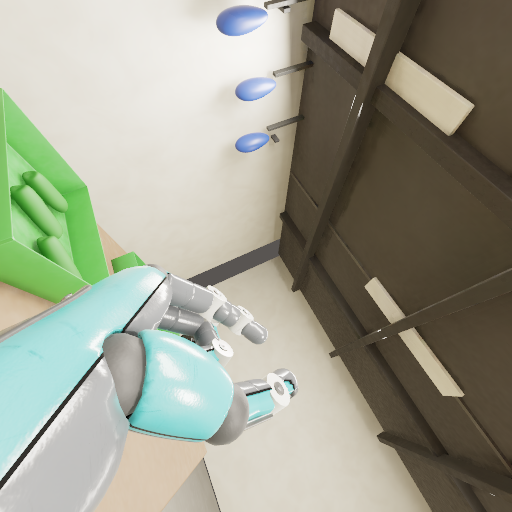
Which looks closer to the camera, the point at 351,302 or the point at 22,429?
the point at 22,429

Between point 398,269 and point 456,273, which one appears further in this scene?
point 398,269

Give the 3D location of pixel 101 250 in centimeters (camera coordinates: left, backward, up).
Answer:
(76.7, -127.8, 2.7)

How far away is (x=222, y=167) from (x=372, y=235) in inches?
75.36

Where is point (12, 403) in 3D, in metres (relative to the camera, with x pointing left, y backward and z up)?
(0.034, -0.036, -0.021)

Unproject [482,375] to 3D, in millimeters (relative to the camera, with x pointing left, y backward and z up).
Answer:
(-1860, -2113, -981)

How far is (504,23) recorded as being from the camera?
1187mm

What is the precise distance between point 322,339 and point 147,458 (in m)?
4.808

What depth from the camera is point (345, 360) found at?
16.222ft

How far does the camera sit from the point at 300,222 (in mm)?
4247

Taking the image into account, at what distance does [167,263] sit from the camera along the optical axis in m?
4.392

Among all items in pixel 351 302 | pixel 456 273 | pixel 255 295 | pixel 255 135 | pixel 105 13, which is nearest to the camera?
pixel 105 13

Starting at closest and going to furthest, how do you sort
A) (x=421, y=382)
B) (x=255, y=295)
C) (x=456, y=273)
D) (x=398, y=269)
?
(x=456, y=273) < (x=398, y=269) < (x=421, y=382) < (x=255, y=295)

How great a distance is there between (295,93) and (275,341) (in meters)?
4.477

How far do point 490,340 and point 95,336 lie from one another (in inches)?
104.28

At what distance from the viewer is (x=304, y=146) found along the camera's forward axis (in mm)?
3189

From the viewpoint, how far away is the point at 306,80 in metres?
2.643

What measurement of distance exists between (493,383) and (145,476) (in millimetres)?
2544

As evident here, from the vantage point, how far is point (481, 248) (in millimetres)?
1701

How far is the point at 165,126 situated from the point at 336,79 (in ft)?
5.275

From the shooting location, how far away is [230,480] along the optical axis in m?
4.450

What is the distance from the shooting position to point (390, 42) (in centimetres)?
154.2

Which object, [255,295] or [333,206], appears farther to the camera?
[255,295]
